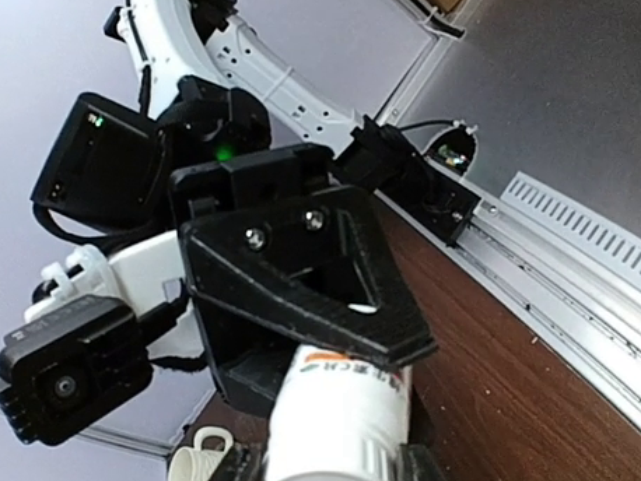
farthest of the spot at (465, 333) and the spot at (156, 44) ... The spot at (465, 333).
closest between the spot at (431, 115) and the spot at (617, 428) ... The spot at (617, 428).
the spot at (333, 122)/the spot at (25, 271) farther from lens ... The spot at (25, 271).
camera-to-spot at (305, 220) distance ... 15 cm.
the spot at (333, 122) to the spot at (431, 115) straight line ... 23 cm.
